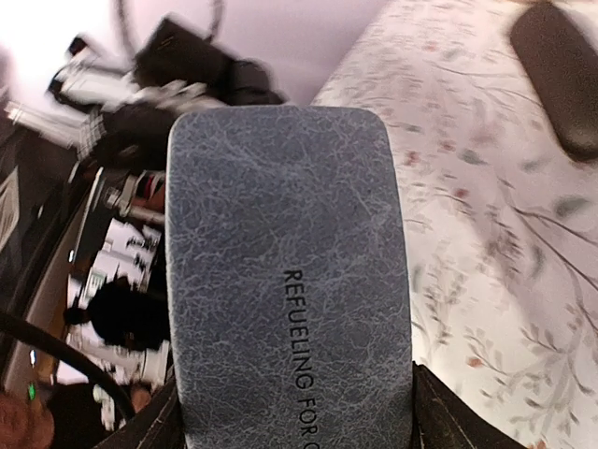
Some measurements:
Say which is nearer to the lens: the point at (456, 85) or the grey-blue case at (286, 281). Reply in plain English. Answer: The grey-blue case at (286, 281) is nearer the lens.
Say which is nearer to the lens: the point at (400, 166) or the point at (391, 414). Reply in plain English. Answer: The point at (391, 414) is nearer the lens.
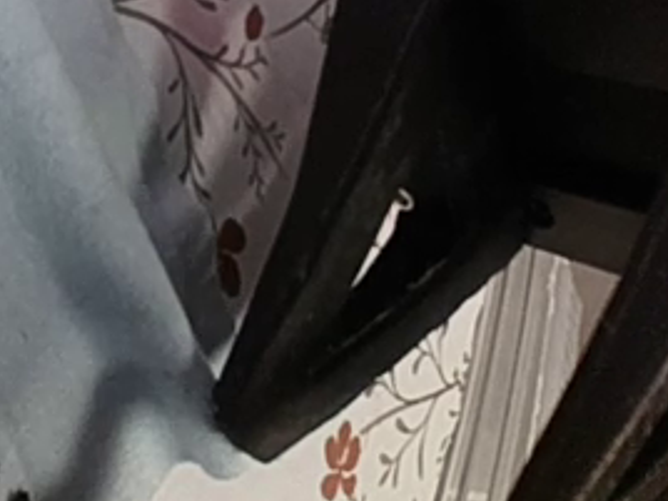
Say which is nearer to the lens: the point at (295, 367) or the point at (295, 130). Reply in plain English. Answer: The point at (295, 367) is nearer the lens.
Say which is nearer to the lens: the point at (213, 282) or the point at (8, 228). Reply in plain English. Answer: The point at (8, 228) is nearer the lens.
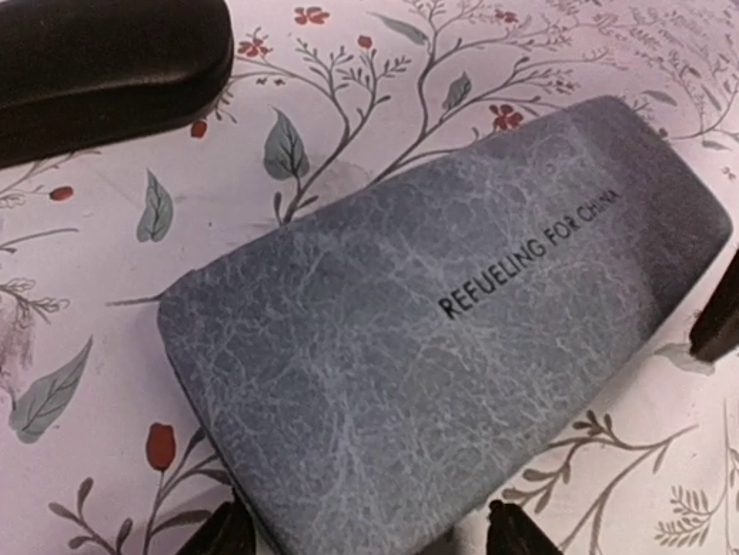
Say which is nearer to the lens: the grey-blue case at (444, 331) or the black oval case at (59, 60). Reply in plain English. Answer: The grey-blue case is nearer the lens.
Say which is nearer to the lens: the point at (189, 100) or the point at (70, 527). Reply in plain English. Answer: The point at (70, 527) is nearer the lens.
